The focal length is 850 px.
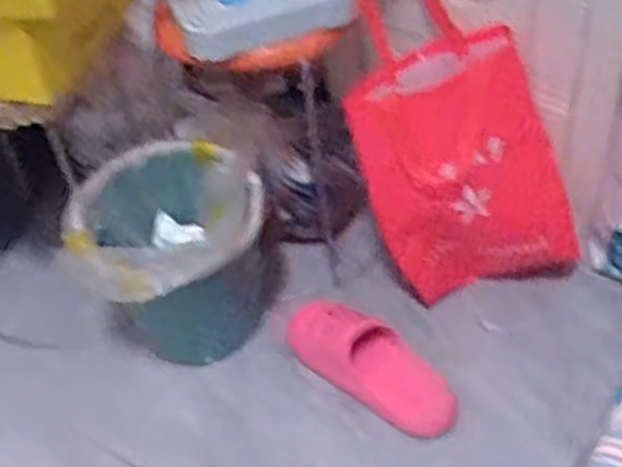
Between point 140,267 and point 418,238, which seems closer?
point 140,267

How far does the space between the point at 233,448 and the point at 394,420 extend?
8.69 inches

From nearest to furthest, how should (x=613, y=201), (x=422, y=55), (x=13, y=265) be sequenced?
(x=613, y=201), (x=422, y=55), (x=13, y=265)

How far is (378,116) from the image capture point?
1066 millimetres

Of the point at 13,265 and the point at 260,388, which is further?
the point at 13,265

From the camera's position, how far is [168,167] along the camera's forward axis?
4.059 ft

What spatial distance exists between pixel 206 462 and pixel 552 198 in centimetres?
59.8

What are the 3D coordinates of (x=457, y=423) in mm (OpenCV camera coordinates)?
(194, 251, 1121)

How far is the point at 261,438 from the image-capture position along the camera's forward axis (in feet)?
3.797

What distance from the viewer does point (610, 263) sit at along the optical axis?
1.247 metres

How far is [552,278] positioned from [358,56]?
451 millimetres

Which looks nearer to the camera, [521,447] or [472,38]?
[521,447]

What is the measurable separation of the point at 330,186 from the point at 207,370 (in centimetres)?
33.6

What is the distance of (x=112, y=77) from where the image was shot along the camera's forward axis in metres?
1.361

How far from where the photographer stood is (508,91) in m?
1.131

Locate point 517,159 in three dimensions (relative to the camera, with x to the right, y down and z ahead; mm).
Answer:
(279, -100, 1145)

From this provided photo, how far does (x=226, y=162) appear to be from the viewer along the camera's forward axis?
1.168 meters

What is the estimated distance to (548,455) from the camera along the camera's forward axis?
3.528ft

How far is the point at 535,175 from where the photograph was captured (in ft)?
3.819

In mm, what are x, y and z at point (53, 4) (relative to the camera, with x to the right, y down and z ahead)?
(-293, -259, 985)

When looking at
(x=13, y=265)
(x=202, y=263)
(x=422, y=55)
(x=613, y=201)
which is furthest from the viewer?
(x=13, y=265)

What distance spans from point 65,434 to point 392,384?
457mm

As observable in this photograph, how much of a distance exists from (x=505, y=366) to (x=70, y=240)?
0.616 metres
